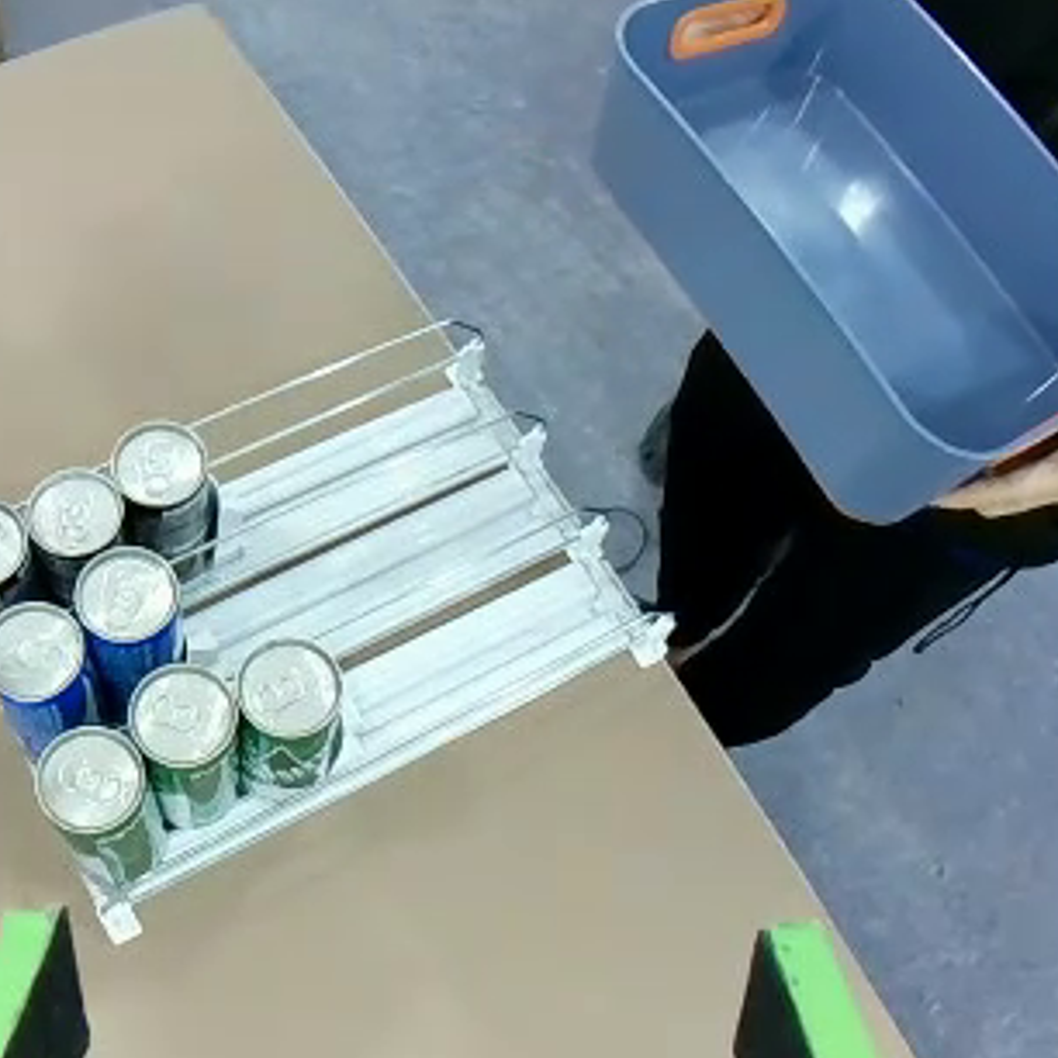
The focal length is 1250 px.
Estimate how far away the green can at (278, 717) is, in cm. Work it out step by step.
Physical span ~ 4.8 cm
Opposite edges: (240, 717), (340, 717)
Apparent span = 340 - 240 = 100 px
Depth = focal length * physical span / apparent span = 1250 * 4.8 / 100 = 60.0 cm
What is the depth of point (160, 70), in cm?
93.9
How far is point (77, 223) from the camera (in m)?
0.868
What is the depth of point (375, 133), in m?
2.092
